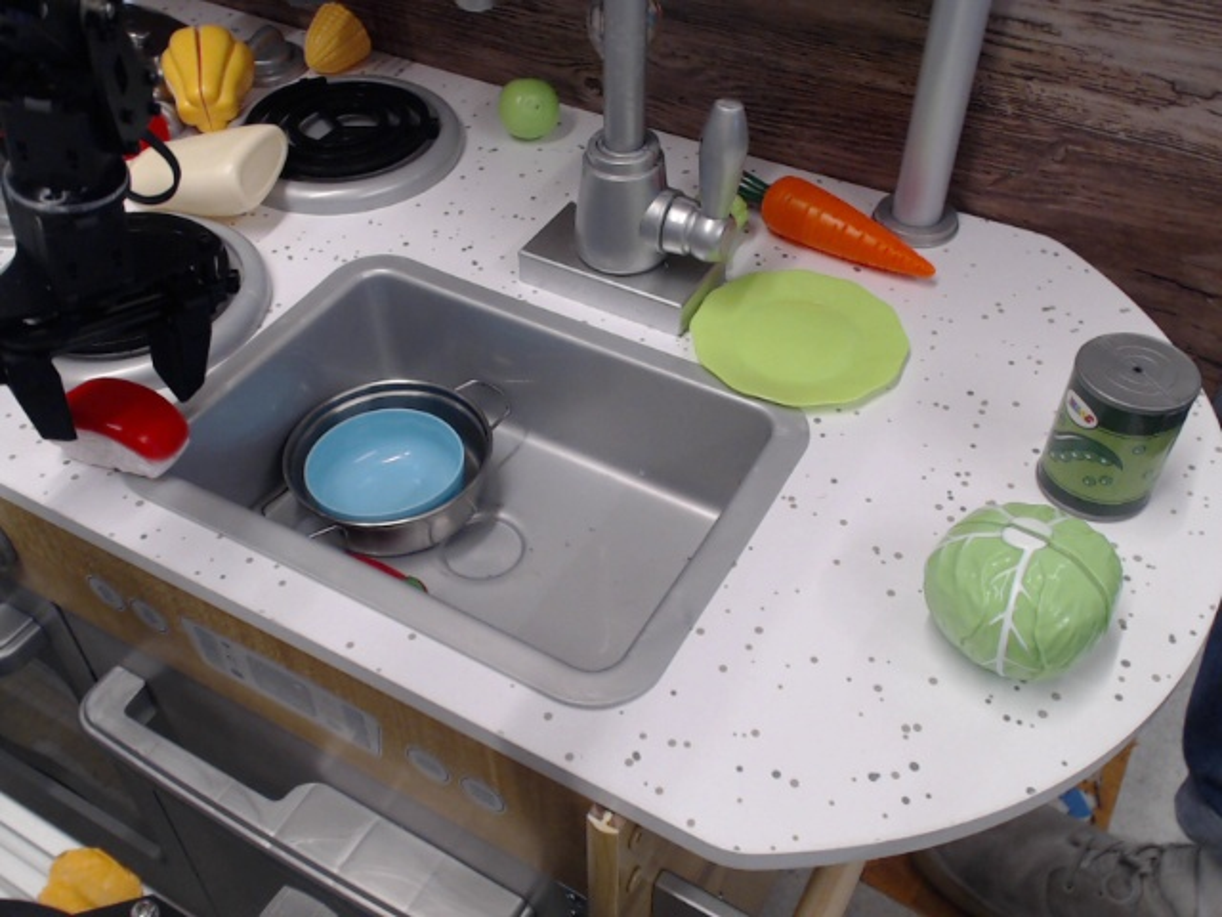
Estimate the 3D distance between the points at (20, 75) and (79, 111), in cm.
2.8
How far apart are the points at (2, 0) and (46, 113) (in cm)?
6.4
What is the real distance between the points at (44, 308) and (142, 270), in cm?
3.9
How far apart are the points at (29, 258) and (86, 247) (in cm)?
4.1
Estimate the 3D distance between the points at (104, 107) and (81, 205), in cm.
3.3
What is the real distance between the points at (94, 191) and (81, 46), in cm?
5.6
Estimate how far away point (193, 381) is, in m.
0.484
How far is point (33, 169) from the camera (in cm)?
38.8
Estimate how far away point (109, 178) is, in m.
0.401
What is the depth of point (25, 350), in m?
0.424
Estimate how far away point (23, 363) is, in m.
0.422
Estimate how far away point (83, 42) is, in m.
0.353
